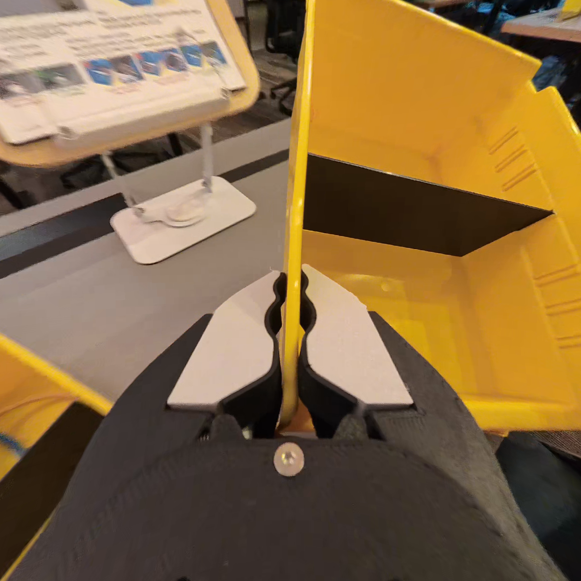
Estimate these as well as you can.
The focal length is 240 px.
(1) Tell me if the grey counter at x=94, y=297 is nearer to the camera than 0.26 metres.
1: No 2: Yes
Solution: 1: No
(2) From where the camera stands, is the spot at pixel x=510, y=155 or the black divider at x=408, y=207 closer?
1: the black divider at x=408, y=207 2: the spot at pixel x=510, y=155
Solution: 1: the black divider at x=408, y=207
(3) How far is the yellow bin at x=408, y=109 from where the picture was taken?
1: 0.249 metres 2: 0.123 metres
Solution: 1: 0.249 metres
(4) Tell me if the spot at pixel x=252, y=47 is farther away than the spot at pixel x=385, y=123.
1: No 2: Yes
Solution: 2: Yes
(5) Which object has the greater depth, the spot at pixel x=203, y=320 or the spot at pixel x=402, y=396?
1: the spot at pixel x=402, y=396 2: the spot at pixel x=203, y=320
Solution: 2: the spot at pixel x=203, y=320
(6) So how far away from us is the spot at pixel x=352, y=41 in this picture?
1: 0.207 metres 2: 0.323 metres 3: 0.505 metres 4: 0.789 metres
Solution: 1: 0.207 metres
